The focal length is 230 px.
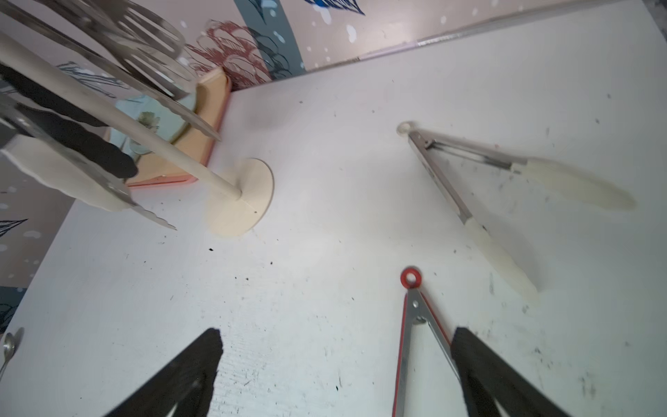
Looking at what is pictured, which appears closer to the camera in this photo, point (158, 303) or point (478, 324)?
point (478, 324)

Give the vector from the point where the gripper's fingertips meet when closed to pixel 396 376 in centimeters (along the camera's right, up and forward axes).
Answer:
(6.4, -11.7, 15.1)

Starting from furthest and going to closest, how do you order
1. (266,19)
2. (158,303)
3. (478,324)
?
(266,19) → (158,303) → (478,324)

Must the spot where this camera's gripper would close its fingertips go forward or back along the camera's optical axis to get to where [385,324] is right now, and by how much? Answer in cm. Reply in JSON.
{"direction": "forward", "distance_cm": 17.2}

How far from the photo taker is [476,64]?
1.171ft

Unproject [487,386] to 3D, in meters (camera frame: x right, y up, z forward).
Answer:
(0.047, -0.052, 0.072)

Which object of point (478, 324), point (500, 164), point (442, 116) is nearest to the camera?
point (478, 324)

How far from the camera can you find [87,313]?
42.4cm

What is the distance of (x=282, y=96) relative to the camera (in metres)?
0.474

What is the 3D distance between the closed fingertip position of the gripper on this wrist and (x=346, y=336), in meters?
0.203

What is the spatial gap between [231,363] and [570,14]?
66.0 cm

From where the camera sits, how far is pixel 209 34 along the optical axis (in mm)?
486

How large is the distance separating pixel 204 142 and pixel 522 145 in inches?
21.11

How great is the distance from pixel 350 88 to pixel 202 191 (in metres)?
0.332

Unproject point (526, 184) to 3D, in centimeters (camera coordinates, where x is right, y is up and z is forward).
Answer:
(22.5, 2.4, 27.4)

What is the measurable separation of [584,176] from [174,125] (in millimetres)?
713

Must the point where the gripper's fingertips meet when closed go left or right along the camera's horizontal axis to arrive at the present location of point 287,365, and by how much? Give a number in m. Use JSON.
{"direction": "left", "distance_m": 0.058}

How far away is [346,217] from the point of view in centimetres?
33.1

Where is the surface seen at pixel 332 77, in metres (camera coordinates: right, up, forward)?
(-0.004, 0.230, 0.450)

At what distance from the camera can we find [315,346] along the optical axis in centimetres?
28.2

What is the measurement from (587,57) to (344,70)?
0.348m

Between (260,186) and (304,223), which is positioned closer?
(304,223)

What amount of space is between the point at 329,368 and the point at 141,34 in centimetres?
37.8

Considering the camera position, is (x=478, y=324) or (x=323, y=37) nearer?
(x=478, y=324)

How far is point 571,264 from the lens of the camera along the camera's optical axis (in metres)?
0.234

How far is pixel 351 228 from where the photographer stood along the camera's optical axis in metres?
0.323

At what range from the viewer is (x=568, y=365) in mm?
209
